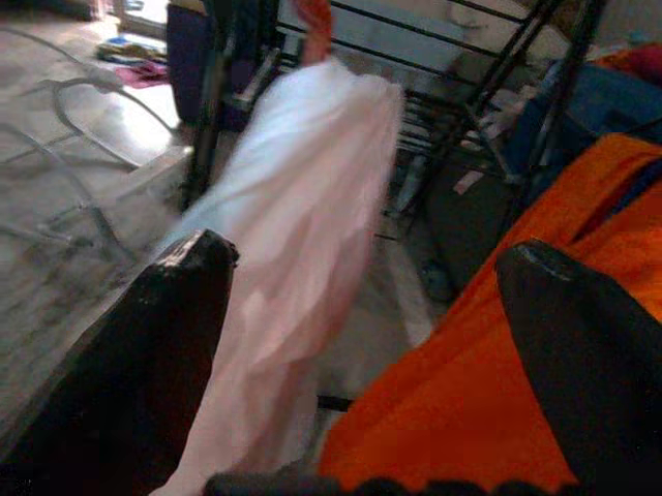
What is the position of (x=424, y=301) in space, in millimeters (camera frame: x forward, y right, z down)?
(1121, 248, 155)

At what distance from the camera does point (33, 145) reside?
0.85 m

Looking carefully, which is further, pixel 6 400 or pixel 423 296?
pixel 423 296

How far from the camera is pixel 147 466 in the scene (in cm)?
6.5

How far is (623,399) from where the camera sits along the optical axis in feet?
0.21

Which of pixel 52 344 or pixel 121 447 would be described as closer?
pixel 121 447

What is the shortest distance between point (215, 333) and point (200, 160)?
23.29 inches

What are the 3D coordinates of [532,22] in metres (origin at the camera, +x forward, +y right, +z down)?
(0.805, 0.386, -0.427)

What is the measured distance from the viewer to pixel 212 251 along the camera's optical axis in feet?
0.29

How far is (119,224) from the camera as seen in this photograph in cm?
103.9

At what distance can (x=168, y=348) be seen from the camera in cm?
6.6

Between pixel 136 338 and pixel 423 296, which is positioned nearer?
pixel 136 338

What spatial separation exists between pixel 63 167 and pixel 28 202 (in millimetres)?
246

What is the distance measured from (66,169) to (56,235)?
7.41 inches

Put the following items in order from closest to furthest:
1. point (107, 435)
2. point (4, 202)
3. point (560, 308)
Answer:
point (107, 435), point (560, 308), point (4, 202)

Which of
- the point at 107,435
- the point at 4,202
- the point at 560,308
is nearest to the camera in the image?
the point at 107,435

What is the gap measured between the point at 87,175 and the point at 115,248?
0.38m

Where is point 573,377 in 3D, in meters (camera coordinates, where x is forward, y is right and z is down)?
(0.075, 0.044, 0.024)

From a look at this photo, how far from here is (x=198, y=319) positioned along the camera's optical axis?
0.08 meters

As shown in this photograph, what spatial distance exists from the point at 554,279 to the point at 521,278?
12 mm

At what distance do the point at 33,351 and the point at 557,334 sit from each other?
0.94m

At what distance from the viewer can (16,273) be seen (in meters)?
0.87

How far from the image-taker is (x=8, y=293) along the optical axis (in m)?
0.84
